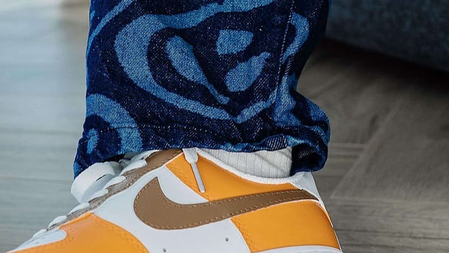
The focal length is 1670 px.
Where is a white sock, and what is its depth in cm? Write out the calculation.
Position in the image: (256, 161)
Edge pixels: (199, 151), (291, 166)
Apparent size = sqrt((291 - 199)^2 + (166 - 151)^2) = 93 px
True size ≈ 6.0 cm
Depth = focal length * true size / apparent size = 1670 * 6.0 / 93 = 107.7 cm
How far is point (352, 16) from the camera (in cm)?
176.5
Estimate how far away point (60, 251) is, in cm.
98.7
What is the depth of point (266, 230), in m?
1.036
